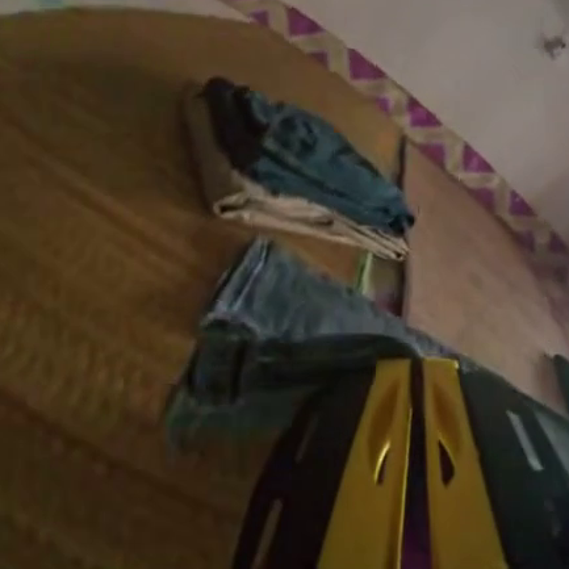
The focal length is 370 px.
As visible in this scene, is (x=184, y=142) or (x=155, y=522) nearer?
(x=155, y=522)

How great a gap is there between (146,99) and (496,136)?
1.829m

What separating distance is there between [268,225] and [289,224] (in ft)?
0.127

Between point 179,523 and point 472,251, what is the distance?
1120 mm

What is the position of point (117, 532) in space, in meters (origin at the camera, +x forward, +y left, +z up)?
(0.210, 0.126, -0.151)

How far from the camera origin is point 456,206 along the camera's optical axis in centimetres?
138.2

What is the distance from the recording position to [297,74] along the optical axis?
4.439 feet

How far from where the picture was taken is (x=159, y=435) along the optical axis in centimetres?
27.4

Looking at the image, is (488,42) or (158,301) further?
(488,42)

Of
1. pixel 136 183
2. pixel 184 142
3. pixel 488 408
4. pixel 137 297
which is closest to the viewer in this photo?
pixel 488 408

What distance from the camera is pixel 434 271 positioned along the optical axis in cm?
78.6

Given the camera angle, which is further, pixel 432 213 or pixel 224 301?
pixel 432 213

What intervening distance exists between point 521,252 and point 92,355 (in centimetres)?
188.3

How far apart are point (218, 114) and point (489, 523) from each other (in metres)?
0.593

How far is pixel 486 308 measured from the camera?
2.709 ft

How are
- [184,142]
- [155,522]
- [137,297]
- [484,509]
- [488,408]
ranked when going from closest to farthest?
[484,509] → [488,408] → [155,522] → [137,297] → [184,142]

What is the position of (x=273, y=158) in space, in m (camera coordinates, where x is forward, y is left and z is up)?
(0.504, 0.021, 0.168)

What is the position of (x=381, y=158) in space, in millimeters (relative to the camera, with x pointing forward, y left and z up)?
(1160, -288, 414)

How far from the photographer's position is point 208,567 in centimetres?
21.5

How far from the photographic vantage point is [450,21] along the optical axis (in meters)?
1.518

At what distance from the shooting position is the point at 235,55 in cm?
109.7

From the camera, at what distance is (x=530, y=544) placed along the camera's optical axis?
1.78 inches

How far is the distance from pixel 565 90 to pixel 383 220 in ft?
5.746
